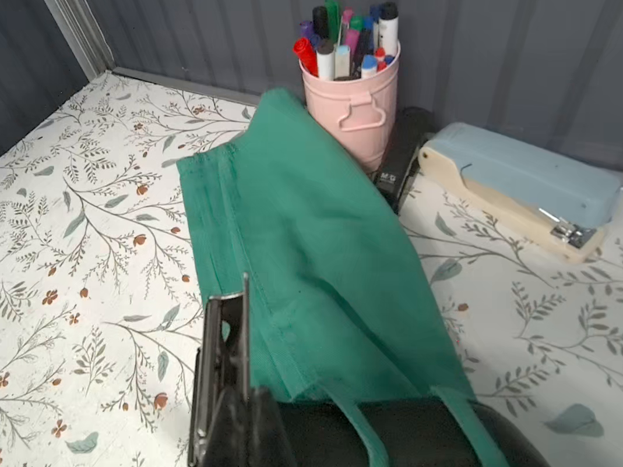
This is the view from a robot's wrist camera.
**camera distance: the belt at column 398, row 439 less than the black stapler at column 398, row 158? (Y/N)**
Y.

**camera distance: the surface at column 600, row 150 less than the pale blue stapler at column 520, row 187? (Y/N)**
N.

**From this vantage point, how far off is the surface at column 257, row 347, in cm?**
32.9 centimeters.

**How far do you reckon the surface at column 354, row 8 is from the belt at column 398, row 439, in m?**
0.370 meters.

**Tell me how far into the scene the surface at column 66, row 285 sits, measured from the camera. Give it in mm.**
389 millimeters.

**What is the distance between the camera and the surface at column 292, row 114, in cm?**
39.3 centimeters.

